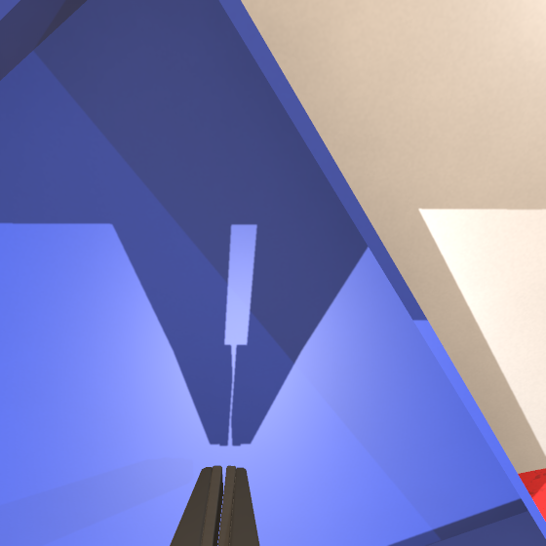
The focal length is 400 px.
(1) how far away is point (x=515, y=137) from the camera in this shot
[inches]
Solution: 2.9 inches
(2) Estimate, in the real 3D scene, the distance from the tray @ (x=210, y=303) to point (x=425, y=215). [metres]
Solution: 0.048 metres
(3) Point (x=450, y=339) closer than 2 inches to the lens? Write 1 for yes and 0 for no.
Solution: 0
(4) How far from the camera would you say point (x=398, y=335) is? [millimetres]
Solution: 92 millimetres
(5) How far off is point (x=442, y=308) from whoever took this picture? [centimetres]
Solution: 9.2 centimetres
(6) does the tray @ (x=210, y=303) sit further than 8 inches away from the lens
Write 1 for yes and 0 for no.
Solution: 0
